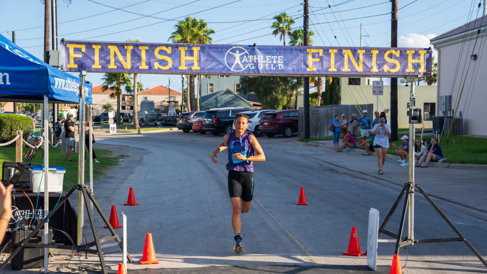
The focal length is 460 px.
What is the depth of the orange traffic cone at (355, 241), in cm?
587.9
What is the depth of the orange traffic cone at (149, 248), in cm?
560.5
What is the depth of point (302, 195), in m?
9.211
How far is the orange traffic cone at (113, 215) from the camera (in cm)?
754.7
